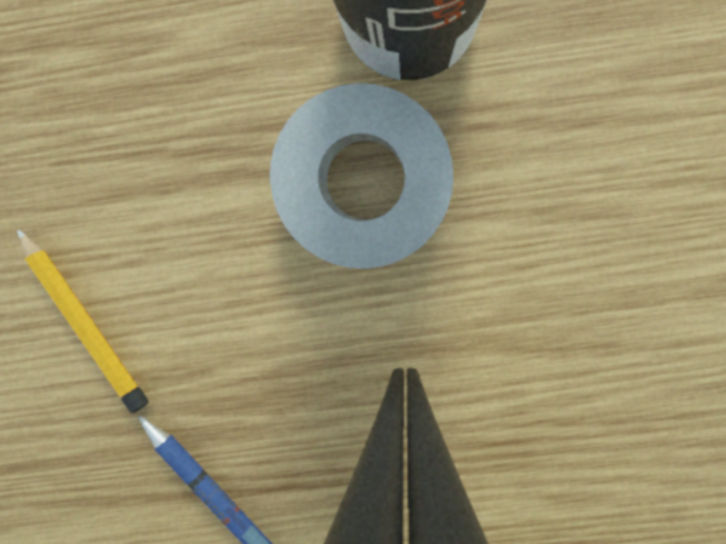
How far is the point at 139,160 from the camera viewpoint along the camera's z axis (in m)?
0.190

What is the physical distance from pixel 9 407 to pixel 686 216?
0.976 ft

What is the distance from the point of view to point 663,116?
166 mm

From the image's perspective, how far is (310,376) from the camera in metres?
0.196

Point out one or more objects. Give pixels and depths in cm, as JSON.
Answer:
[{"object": "pencil", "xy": [83, 324], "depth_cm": 19.5}, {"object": "pen", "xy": [223, 507], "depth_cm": 20.1}]

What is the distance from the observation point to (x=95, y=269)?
199mm

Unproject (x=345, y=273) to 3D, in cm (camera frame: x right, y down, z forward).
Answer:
(-0.7, 0.0, 18.8)

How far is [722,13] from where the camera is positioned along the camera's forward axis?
0.520 feet

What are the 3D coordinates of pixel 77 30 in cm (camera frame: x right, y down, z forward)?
(-11.4, -9.7, 18.5)

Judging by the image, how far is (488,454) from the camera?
7.63 inches

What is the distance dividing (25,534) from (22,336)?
9.1 centimetres

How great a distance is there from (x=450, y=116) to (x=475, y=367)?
0.343 feet

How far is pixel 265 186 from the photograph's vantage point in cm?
18.6

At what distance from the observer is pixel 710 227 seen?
171mm
